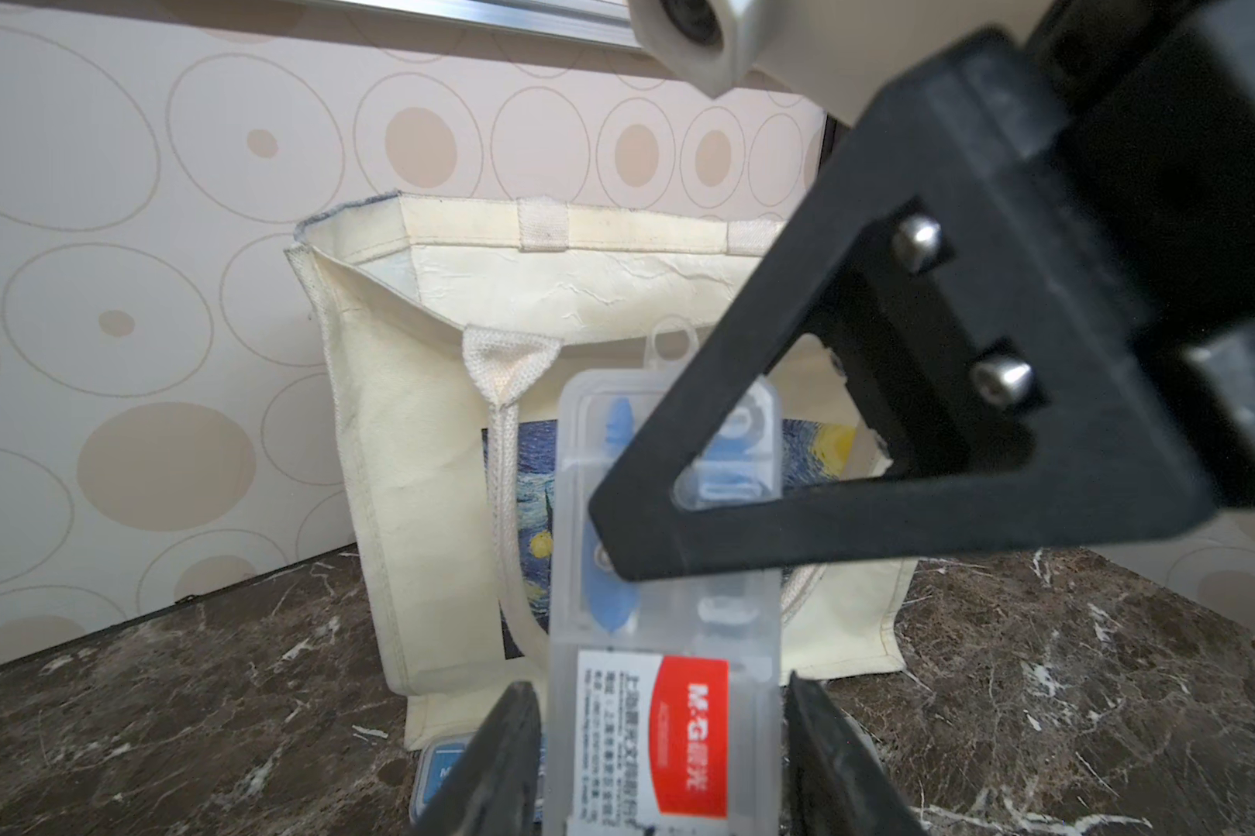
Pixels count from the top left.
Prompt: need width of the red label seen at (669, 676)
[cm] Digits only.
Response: 1.3

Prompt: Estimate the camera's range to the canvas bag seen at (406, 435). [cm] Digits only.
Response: 24.6

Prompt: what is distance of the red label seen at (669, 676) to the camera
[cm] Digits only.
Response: 9.0

